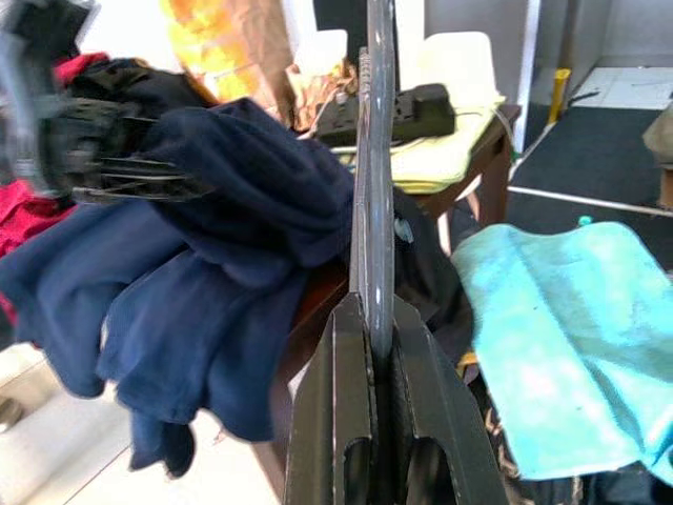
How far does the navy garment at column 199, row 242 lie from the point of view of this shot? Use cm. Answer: 36.7 centimeters.
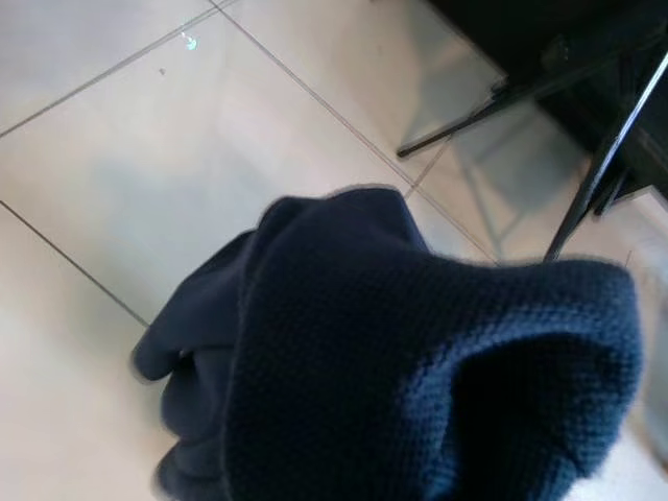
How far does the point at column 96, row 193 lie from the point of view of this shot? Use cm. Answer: 81.0 centimeters.
